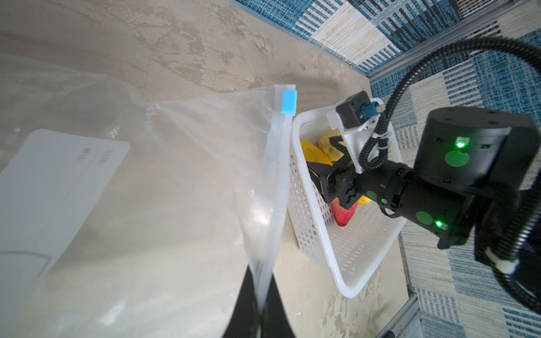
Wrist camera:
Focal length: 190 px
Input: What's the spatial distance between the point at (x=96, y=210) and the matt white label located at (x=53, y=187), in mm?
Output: 44 mm
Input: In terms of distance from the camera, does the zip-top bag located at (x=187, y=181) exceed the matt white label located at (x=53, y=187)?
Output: yes
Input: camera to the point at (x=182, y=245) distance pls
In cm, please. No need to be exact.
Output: 25 cm
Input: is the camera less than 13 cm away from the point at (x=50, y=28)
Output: no
